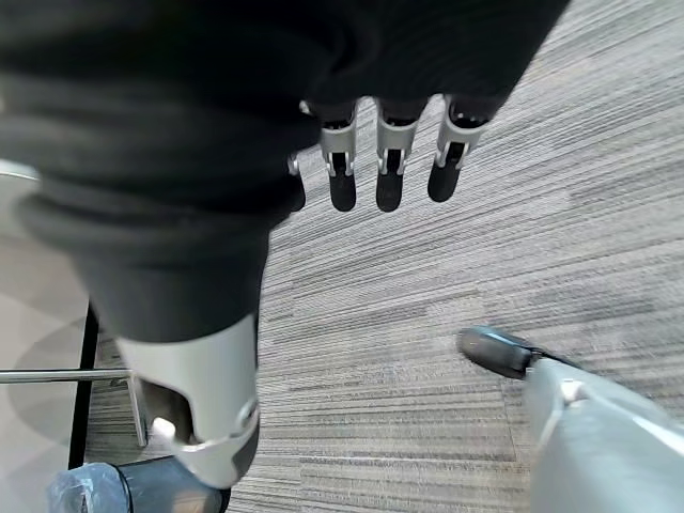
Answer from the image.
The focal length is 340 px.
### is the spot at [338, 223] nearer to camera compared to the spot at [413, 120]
no

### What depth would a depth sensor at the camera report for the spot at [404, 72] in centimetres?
6.5 cm

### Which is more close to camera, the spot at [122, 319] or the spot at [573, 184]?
the spot at [122, 319]

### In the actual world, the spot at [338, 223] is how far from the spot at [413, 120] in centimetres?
68.4 cm

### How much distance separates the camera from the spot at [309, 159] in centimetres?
90.3 cm

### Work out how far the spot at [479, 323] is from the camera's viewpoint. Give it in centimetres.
59.1 cm

